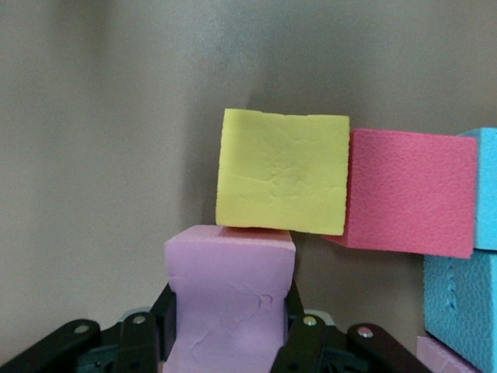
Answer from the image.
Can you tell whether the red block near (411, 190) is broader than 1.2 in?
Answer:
Yes.
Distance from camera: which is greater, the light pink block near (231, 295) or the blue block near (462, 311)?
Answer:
blue block
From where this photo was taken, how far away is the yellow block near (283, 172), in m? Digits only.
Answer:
0.149
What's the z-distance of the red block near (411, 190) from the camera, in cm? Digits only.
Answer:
14.6
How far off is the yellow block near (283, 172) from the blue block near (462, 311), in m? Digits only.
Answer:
0.126
